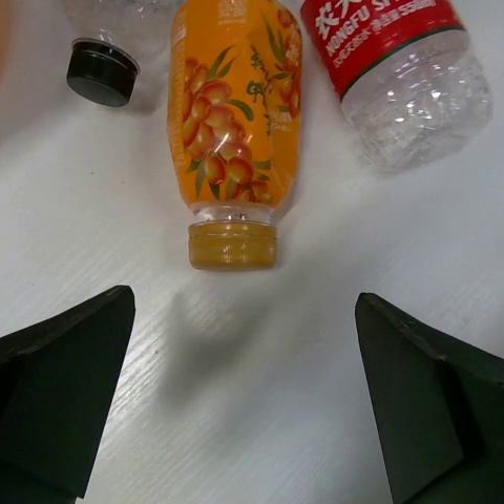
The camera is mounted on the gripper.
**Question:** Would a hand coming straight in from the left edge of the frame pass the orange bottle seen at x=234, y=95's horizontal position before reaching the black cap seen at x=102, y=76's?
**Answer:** no

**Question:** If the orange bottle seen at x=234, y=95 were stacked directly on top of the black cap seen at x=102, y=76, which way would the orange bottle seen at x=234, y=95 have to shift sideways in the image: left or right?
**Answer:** left

